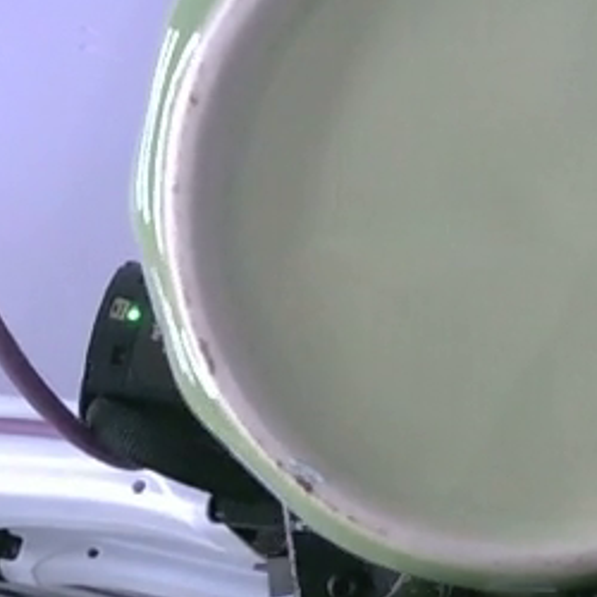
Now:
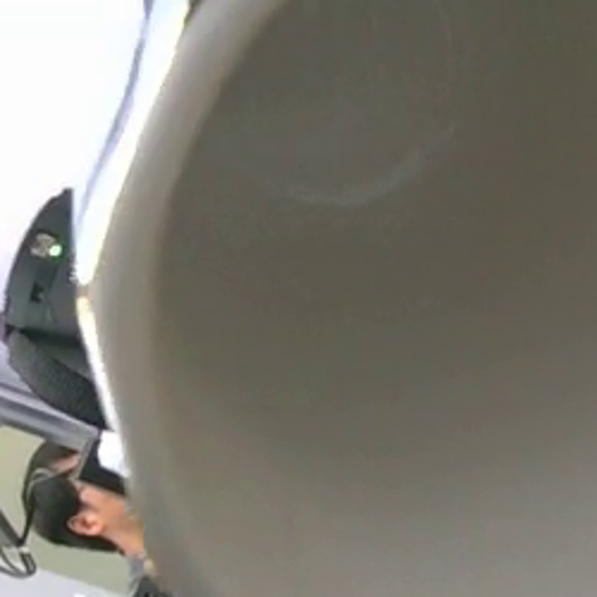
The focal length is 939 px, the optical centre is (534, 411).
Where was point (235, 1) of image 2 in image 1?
moved
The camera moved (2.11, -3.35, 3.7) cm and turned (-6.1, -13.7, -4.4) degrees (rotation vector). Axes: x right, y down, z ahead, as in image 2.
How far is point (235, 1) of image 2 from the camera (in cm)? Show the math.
In image 1: it moved, so can't triangulate
Depth by eye ≈ 5.3 cm
